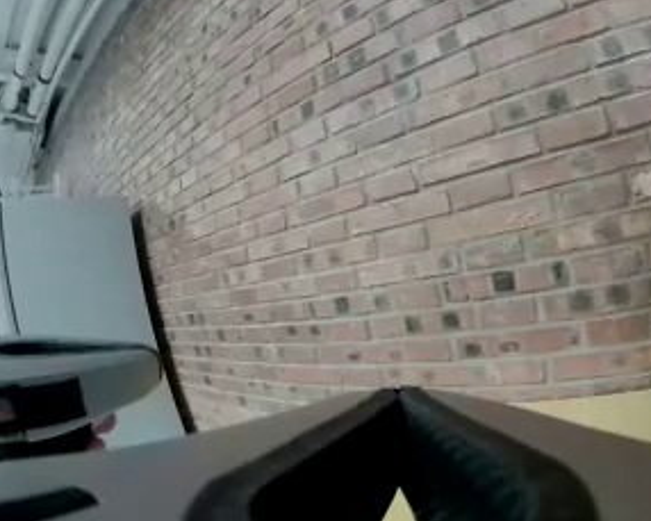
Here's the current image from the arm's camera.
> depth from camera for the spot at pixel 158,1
Depth: 123 cm.
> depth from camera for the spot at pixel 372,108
Depth: 67 cm.
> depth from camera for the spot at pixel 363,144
Depth: 70 cm.
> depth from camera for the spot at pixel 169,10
Depth: 116 cm.
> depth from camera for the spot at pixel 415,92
Depth: 61 cm.
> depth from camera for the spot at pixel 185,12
Depth: 109 cm.
